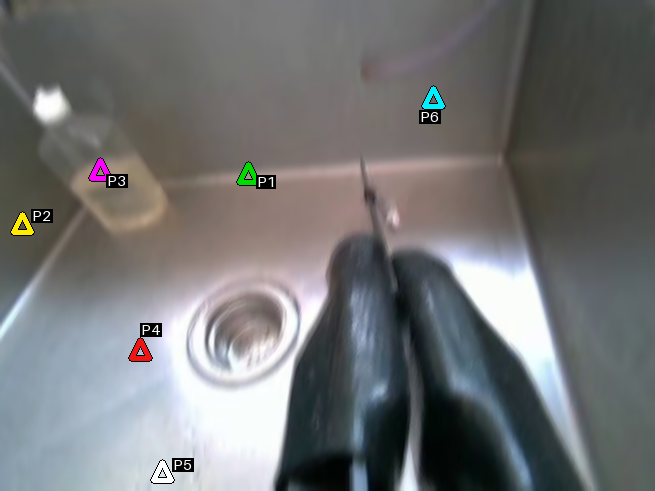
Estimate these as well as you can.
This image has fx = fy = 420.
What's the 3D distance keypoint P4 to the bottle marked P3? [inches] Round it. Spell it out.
Seven inches.
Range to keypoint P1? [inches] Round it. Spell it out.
Nineteen inches.
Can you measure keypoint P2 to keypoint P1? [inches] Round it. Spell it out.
Ten inches.
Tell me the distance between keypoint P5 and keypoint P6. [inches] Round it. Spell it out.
Fifteen inches.
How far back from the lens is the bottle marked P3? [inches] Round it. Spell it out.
Seventeen inches.
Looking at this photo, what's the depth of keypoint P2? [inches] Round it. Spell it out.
Seventeen inches.
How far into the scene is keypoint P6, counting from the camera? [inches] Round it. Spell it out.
Fifteen inches.
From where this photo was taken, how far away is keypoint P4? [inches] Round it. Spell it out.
Fifteen inches.
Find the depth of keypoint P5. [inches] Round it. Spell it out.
Twelve inches.
